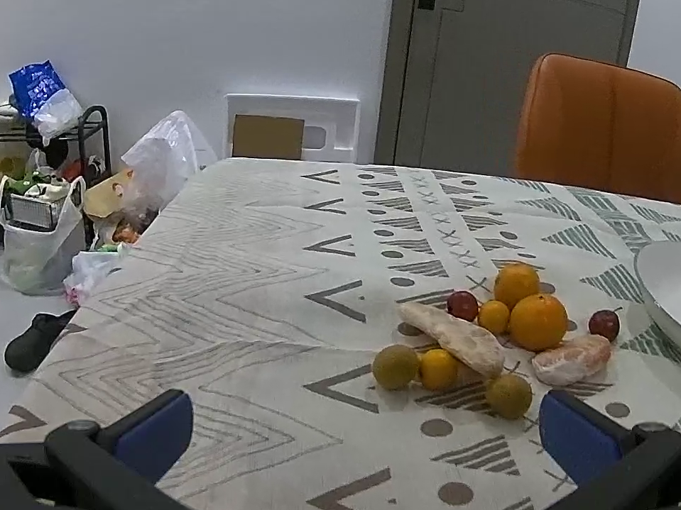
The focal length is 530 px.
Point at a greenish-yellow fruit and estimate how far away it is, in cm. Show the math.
Pixel: (395, 366)
Edge pixels: (372, 367), (419, 367)
Size in pixels = 419 - 372 = 47 px
True size ~ 2.8 cm
Depth = focal length * true size / size in pixels = 530 * 2.8 / 47 = 31.6 cm
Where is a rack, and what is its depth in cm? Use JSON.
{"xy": [95, 120], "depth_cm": 170.4}
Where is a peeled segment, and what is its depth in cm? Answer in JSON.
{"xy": [462, 337], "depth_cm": 32.5}
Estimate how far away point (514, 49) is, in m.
1.688
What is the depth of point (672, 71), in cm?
143.4
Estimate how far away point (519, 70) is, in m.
1.728
